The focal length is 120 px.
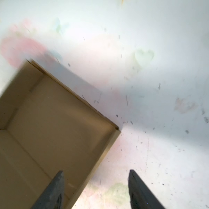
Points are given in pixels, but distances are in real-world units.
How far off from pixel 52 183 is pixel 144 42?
252 millimetres

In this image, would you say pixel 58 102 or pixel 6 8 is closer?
pixel 58 102

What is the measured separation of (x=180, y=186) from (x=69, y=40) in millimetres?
319

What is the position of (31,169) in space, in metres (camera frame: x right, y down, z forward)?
(-0.126, 0.105, 0.187)

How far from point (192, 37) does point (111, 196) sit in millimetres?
290

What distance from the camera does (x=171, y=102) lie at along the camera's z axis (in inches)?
8.10

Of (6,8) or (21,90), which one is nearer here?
(21,90)

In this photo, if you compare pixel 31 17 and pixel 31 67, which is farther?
pixel 31 17

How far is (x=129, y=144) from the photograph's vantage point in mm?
198

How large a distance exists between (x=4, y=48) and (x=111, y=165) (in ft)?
1.165

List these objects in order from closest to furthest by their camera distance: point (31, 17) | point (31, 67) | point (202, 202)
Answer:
point (202, 202) → point (31, 67) → point (31, 17)

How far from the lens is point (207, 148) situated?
0.611 ft

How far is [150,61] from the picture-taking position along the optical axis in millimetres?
225

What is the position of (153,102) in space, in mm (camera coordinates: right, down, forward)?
(83, -2, 209)

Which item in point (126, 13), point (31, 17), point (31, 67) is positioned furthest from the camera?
point (31, 17)

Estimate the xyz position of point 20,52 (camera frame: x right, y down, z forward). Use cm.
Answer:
(-20.2, -11.7, 26.9)

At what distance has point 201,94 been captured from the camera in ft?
0.668

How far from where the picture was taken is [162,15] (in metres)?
0.243

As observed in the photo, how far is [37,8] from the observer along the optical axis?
0.953 ft

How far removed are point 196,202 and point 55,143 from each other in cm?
23.2

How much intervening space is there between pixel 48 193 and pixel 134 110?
0.567ft

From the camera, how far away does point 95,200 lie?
7.31 inches

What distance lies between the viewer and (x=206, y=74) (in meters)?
0.209
